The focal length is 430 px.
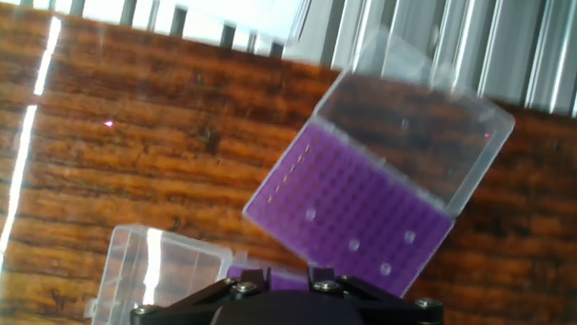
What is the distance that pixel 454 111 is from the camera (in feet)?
1.09

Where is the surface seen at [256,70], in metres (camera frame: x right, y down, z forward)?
(-0.025, -0.072, 0.336)

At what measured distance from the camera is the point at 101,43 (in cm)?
33.6

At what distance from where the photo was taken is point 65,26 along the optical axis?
0.34m

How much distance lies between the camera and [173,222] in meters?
0.34

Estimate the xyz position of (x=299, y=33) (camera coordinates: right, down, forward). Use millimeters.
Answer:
(9, -101, 337)

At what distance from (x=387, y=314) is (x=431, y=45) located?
27.1 centimetres

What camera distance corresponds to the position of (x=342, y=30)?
337 mm

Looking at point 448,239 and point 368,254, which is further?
point 448,239

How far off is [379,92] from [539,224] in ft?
0.53

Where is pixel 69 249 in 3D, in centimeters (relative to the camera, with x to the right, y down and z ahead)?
(-17.0, 6.7, 33.8)

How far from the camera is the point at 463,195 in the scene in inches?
12.41

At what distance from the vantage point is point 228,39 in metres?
0.34

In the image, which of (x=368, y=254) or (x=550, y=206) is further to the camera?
(x=550, y=206)

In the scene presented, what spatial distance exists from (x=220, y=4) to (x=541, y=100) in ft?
0.86

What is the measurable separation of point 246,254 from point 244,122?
10.3 centimetres

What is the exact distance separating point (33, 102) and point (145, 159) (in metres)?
0.10

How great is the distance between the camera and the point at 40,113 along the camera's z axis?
1.104ft

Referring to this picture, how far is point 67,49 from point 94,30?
0.03 meters

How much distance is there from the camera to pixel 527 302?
0.34 metres
